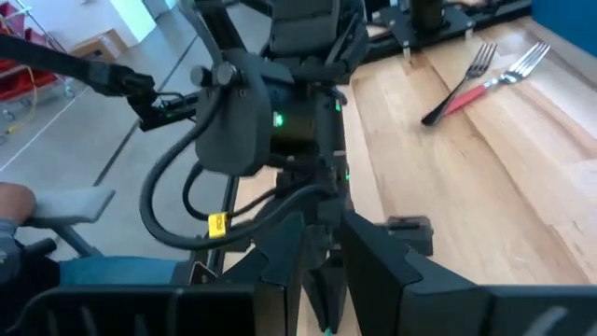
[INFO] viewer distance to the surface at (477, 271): 26.6 cm
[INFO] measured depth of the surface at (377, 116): 46.2 cm
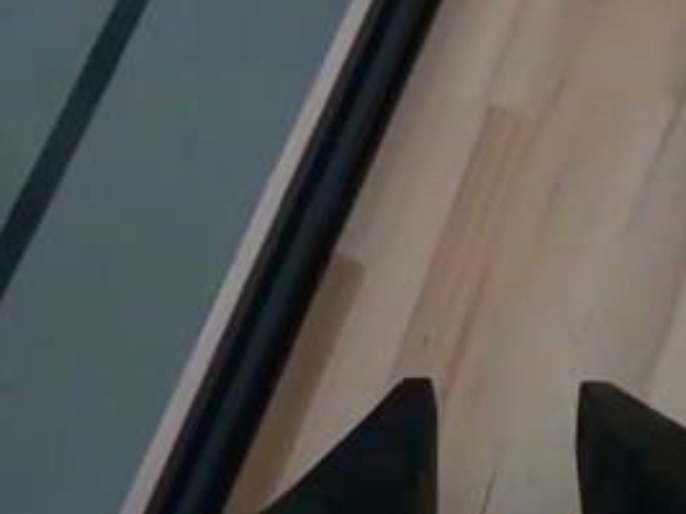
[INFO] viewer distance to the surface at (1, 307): 149.9 cm
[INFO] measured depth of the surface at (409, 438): 8.5 cm
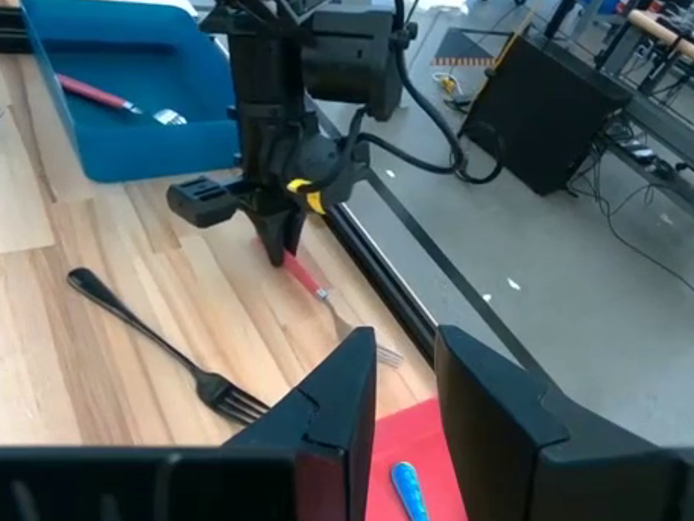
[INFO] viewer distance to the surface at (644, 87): 246.6 cm
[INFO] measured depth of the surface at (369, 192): 202.2 cm
